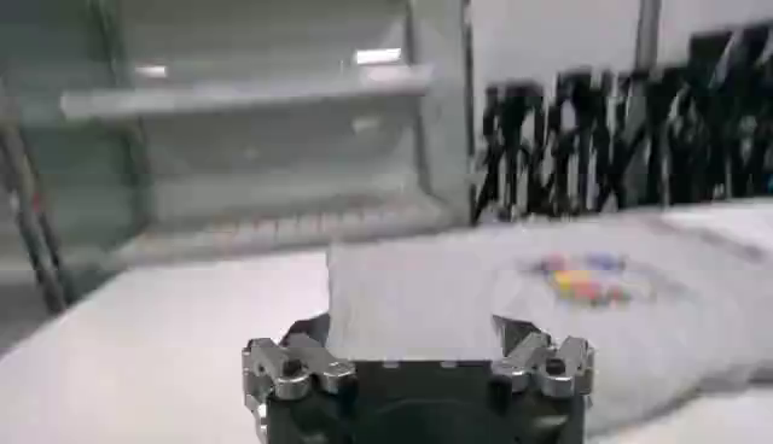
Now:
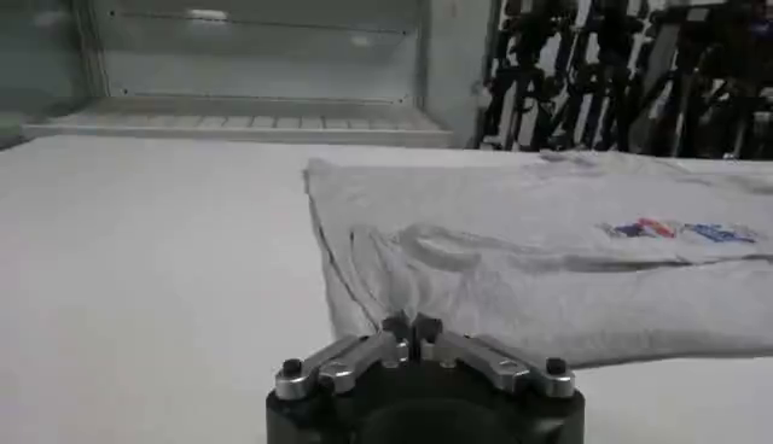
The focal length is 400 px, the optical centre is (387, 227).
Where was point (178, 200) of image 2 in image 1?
[231, 313]
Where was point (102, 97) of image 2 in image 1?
[155, 220]
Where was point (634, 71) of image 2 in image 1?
[614, 128]
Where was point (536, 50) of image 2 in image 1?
[518, 125]
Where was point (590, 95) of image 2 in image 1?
[575, 155]
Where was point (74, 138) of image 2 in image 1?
[146, 268]
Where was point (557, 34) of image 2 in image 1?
[532, 109]
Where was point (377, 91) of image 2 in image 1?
[385, 178]
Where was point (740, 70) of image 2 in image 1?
[708, 116]
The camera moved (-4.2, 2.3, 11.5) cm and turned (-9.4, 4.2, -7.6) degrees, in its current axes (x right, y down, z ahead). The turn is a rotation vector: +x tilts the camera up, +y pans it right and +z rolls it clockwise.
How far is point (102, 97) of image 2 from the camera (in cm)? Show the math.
In image 1: (155, 220)
Lens distortion: small
Corrected for the turn = (155, 220) rotated by (9.4, -4.2, 7.6) degrees = (116, 117)
Parallax in y = 117 - 97 = 20 px
Pixels from centre = 117 - 227 = -110 px
Depth = (focal length * move down - pixels from centre * move ahead) / parallax = (400 * 2.3 - (-110) * 11.5) / 20 = (920 - (-1265)) / 20 = 2185 / 20 = 109.2 cm
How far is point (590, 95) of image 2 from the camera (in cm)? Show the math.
In image 1: (575, 155)
Lens distortion: small
Corrected for the turn = (575, 155) rotated by (9.4, -4.2, 7.6) degrees = (559, 113)
Parallax in x = 559 - 590 = -31 px
Pixels from centre = 559 - 387 = 172 px
Depth = (focal length * move right - pixels from centre * move ahead) / parallax = (400 * (-4.2) - 172 * 11.5) / (-31) = (-1680 - 1978) / (-31) = -3658 / (-31) = 118.0 cm
